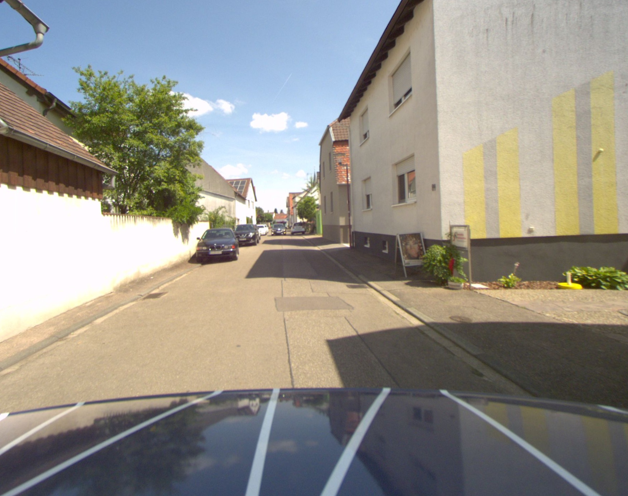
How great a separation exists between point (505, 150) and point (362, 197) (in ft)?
25.5

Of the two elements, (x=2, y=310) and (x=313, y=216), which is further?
(x=313, y=216)

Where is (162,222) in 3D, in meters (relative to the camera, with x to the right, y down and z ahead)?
(-5.47, -0.89, 11.06)

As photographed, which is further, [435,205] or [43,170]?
[435,205]

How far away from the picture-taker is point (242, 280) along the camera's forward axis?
956 cm

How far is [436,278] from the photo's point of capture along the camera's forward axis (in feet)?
24.5

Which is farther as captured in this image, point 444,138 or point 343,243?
point 343,243

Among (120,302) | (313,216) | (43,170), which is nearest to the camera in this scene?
(43,170)

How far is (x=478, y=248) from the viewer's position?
7.99 m

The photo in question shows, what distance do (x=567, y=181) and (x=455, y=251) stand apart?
2.87 m

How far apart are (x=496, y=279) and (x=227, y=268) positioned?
8.56 meters

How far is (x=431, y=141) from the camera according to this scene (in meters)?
8.12

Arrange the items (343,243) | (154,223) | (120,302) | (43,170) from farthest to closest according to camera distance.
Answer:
(343,243), (154,223), (120,302), (43,170)

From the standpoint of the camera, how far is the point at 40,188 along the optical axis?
5.02 meters

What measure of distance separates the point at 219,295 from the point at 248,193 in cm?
4481

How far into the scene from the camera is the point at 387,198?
11748 millimetres

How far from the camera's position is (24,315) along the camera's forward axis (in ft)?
15.3

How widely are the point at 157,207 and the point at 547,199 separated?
12175mm

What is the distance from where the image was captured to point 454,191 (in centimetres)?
787

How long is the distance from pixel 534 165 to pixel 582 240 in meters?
1.95

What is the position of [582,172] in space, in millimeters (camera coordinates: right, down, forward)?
(5807, -1696, 7808)

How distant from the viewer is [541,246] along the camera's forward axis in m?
7.99

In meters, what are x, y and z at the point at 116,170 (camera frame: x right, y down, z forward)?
(-7.94, -3.06, 11.97)
